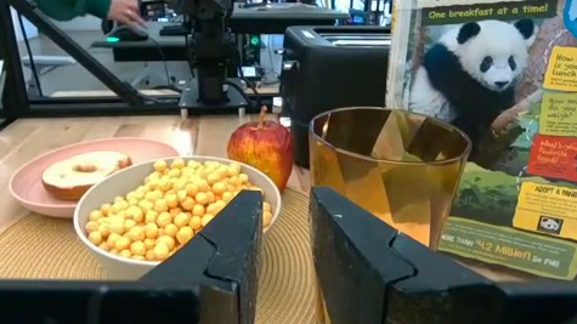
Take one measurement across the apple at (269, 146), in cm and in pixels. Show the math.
Actual span ≈ 7.3 cm
Edge pixels: (239, 127), (292, 161)
Span in the image = √((292 − 239)² + (161 − 127)²) = 63 px
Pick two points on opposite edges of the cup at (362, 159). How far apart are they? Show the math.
Actual span ≈ 8.0 cm
Edge pixels: (310, 141), (455, 191)
Span in the image = √((455 − 310)² + (191 − 141)²) = 153 px
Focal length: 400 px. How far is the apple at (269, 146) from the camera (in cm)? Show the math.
Depth = focal length × actual span / span in the image = 400 × 7.3 / 63 = 46.3 cm
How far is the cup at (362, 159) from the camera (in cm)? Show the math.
Depth = focal length × actual span / span in the image = 400 × 8.0 / 153 = 20.9 cm
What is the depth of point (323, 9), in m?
1.310
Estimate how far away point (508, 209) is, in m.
0.325
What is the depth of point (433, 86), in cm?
32.8
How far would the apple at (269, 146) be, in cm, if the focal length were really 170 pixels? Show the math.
Depth = focal length × actual span / span in the image = 170 × 7.3 / 63 = 19.7 cm
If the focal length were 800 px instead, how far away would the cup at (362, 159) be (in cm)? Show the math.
Depth = focal length × actual span / span in the image = 800 × 8.0 / 153 = 41.8 cm
